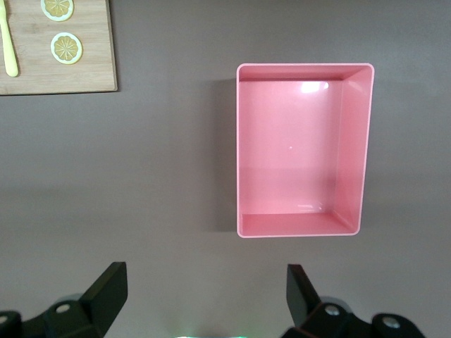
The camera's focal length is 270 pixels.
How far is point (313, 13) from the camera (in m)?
0.539
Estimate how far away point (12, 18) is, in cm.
52.0
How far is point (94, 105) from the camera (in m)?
0.568
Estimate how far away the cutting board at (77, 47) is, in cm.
52.1
